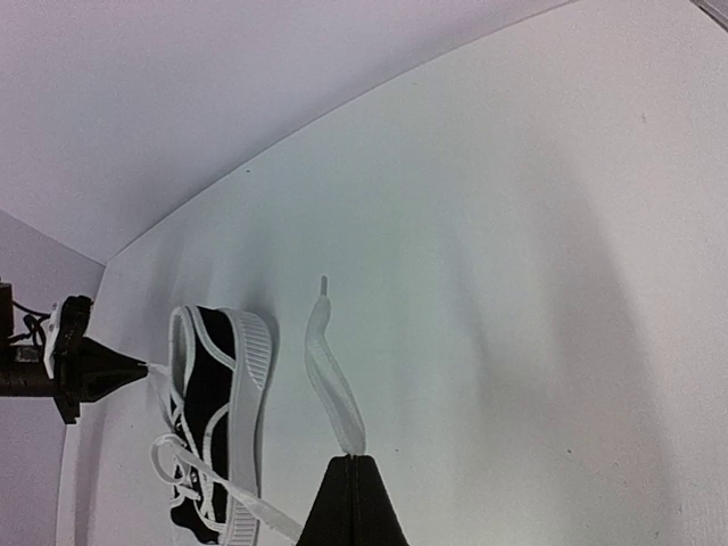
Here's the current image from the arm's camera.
(1) From this vantage point, how far off is the spot at pixel (97, 269)?
(1) 78.6 cm
(2) 48.6 cm
(3) 30.1 cm
(4) 127.1 cm
Solution: (1) 78.6 cm
(2) Find which of the spot at pixel (212, 404) and the spot at pixel (692, 323) lies farther from the camera.
(1) the spot at pixel (212, 404)
(2) the spot at pixel (692, 323)
Solution: (1) the spot at pixel (212, 404)
(3) Determine whether the spot at pixel (447, 135) is positioned at a distance of less than 49 cm from the camera.
(1) No
(2) Yes
Solution: (2) Yes
(4) Please report the distance between the lens and the spot at pixel (54, 214).
(1) 10.5 cm
(2) 19.0 cm
(3) 34.5 cm
(4) 62.7 cm
Solution: (4) 62.7 cm
(5) Checking: how far is the spot at pixel (471, 506) from my camera right now?
(1) 19.4 cm
(2) 7.5 cm
(3) 12.1 cm
Solution: (1) 19.4 cm
